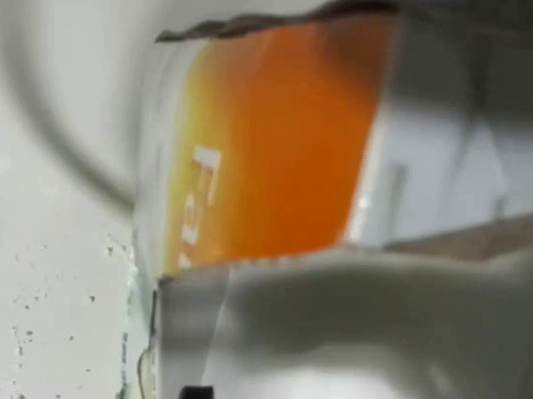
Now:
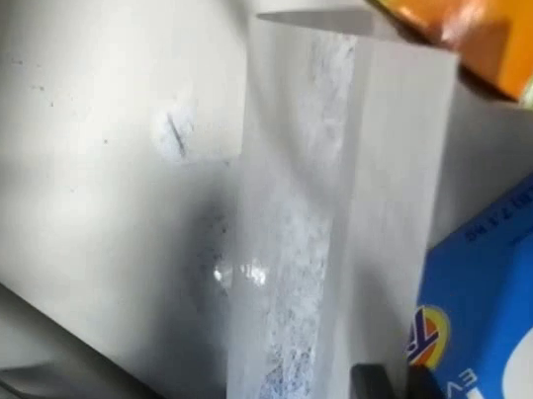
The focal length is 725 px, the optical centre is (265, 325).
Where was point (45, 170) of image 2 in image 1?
out of view
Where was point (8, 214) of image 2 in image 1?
out of view
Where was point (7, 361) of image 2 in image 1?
out of view
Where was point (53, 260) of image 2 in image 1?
out of view
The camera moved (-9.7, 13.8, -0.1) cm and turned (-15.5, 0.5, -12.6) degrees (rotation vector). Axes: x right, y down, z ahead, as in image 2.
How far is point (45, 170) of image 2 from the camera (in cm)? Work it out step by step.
In image 1: out of view, so can't triangulate
Estimated depth ~ 29.3 cm
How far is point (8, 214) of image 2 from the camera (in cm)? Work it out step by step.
In image 1: out of view, so can't triangulate
Estimated depth ~ 30.2 cm
